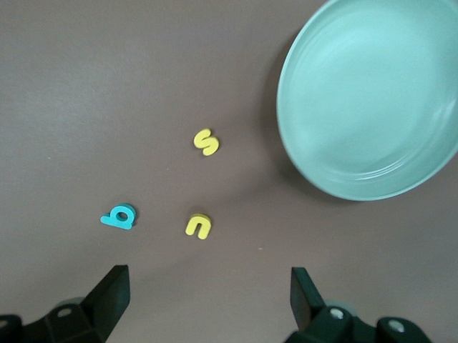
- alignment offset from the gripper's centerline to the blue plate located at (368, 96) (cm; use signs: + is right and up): +15.0, +12.2
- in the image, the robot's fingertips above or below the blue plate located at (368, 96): below
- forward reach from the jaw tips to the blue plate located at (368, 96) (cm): 12.5
